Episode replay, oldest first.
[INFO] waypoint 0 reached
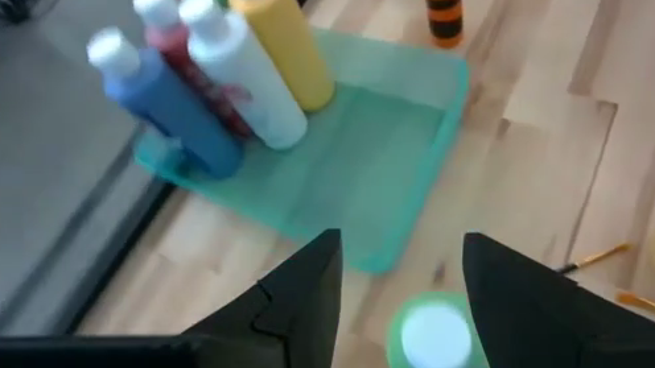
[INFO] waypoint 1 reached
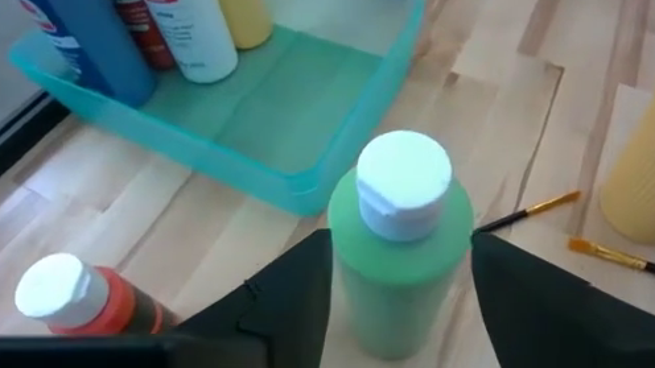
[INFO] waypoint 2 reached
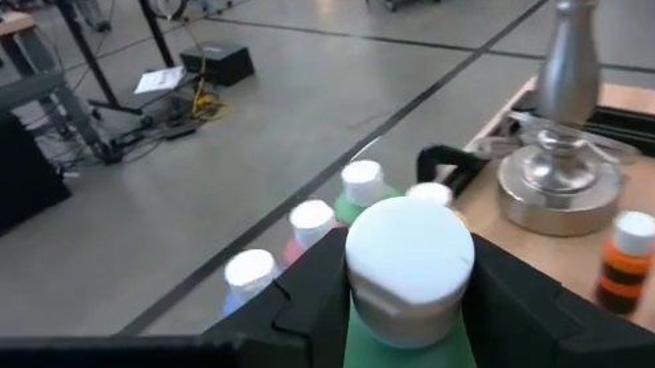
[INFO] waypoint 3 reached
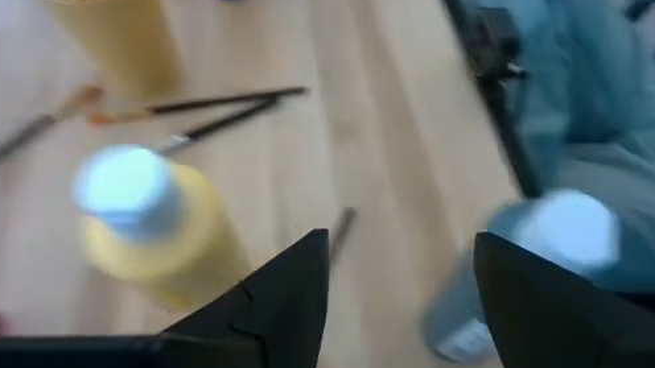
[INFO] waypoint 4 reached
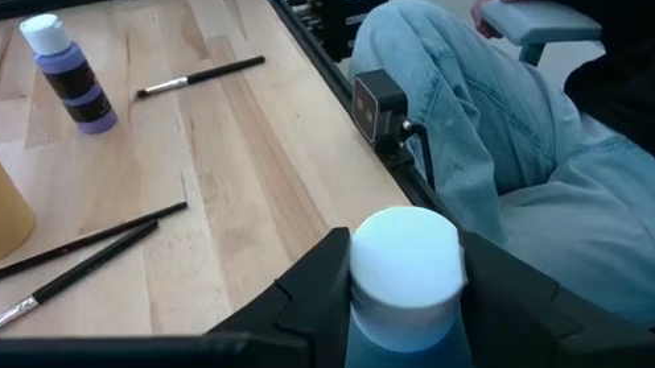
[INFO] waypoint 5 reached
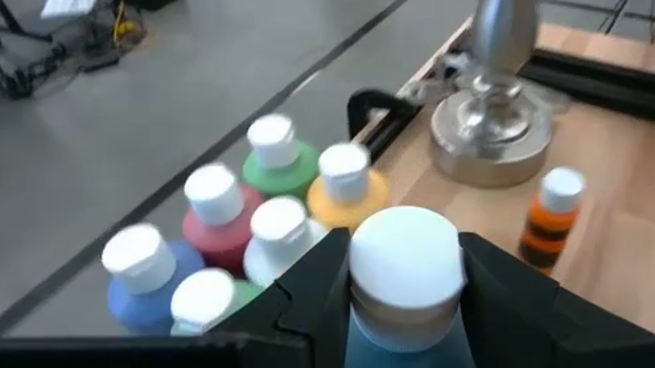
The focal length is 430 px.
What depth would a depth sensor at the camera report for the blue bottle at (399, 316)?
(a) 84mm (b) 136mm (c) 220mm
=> a
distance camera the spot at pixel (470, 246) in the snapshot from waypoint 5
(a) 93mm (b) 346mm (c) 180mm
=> a
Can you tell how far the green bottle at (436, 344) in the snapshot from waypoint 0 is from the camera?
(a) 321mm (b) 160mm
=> b
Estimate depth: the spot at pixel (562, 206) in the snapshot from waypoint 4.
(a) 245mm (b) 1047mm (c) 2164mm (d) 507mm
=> d
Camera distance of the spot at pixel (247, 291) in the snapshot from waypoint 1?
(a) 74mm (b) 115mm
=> a
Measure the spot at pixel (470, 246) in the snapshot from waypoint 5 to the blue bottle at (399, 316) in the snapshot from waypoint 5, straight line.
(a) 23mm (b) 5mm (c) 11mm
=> a
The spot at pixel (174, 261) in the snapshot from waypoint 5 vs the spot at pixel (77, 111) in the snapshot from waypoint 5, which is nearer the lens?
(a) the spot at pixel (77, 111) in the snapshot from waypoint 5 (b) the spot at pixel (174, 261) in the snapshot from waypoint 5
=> b
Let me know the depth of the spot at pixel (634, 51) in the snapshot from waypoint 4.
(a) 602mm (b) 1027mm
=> a
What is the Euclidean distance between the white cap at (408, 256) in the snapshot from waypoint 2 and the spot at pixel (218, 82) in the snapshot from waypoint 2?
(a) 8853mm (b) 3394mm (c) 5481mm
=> b
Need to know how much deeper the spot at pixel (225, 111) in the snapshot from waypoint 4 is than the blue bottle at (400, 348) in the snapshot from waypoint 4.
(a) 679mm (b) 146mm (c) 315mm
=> c
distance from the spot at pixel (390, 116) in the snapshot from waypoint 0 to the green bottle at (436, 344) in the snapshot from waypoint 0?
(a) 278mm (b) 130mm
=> a
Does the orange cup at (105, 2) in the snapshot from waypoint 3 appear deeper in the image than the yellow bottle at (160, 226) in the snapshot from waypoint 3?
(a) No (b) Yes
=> b
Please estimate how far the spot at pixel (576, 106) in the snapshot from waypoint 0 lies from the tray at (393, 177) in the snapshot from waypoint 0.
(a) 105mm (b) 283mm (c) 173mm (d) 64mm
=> c
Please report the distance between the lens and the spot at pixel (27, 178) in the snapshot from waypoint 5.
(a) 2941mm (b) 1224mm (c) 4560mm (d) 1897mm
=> d
